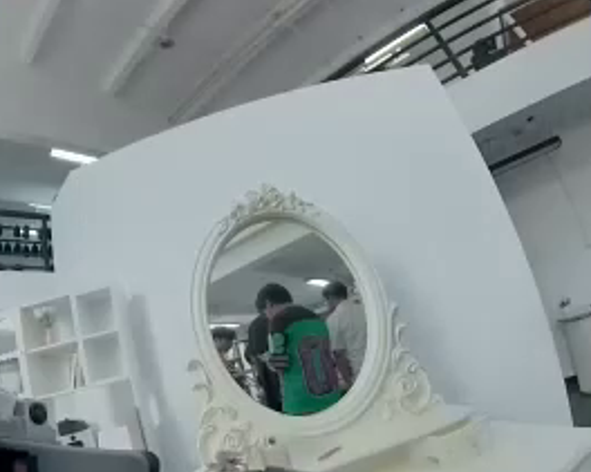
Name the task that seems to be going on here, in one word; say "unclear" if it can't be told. Unclear
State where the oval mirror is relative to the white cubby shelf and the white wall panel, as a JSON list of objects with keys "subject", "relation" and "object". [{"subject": "oval mirror", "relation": "to the right of", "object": "white cubby shelf"}, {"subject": "oval mirror", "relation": "in front of", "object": "white wall panel"}]
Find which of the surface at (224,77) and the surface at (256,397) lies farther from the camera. Of the two, the surface at (224,77) and the surface at (256,397), the farther is the surface at (224,77).
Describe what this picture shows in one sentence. An ornate cream-framed oval mirror stands before a white panel in a large indoor space, reflecting several people, one of them in a green top with dark shoulders, with a white cubby shelf to the left.
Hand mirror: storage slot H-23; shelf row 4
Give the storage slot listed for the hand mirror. Slot H-23
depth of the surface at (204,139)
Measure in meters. In this image, the depth of the surface at (204,139) is roughly 1.97 meters.
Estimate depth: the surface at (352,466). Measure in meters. Looking through the camera, the surface at (352,466) is about 0.67 meters away.
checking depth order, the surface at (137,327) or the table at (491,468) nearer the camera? Of the surface at (137,327) and the table at (491,468), the shallower in depth is the table at (491,468).
